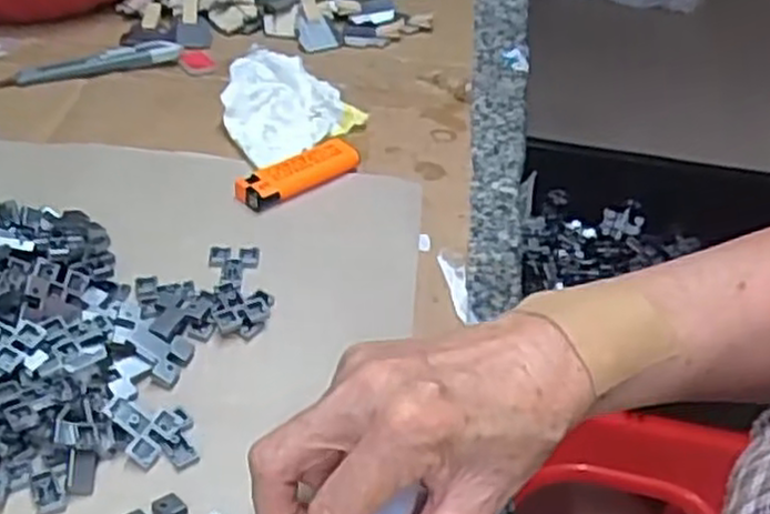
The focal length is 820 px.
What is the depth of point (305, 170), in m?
0.490
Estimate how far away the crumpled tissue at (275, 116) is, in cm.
54.6
